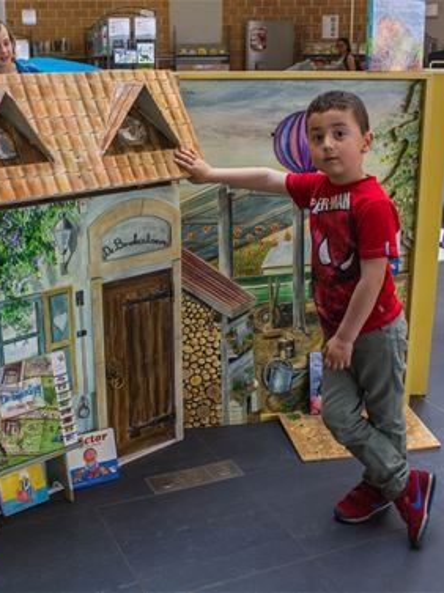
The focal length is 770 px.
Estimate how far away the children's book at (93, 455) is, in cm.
376.6
